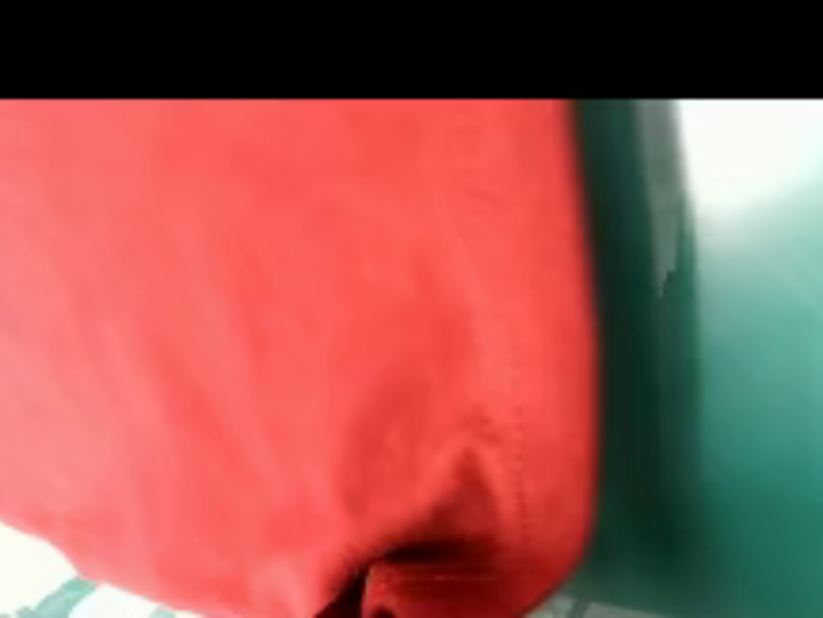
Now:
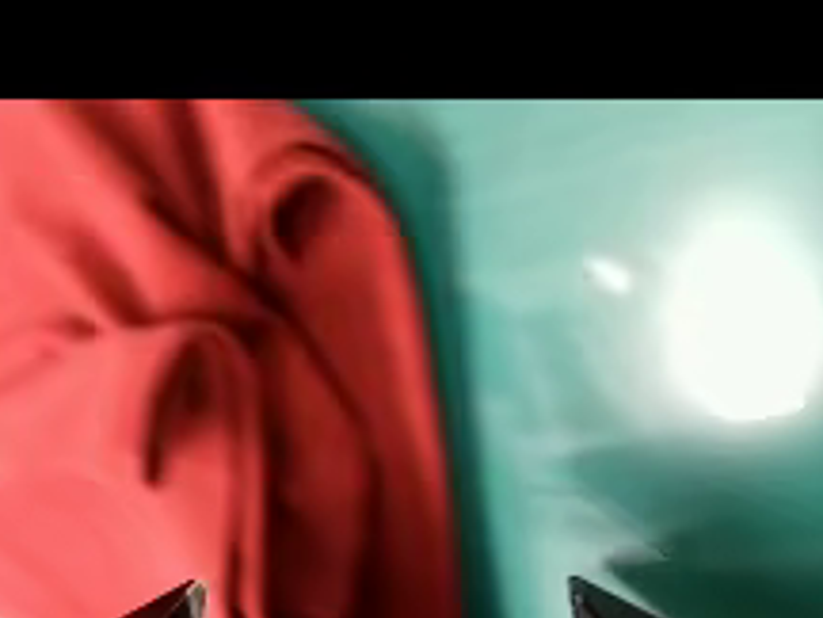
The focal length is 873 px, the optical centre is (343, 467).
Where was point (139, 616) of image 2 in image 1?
on the gripper
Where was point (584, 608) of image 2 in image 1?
on the gripper
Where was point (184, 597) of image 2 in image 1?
on the gripper
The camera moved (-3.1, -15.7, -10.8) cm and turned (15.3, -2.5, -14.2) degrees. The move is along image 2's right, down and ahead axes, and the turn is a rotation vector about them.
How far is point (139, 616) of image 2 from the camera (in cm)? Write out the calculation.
In image 1: it moves with the camera, so can't triangulate
Depth by eye ≈ 14.6 cm
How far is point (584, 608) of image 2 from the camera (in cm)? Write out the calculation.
In image 1: it moves with the camera, so can't triangulate
Depth by eye ≈ 15.8 cm
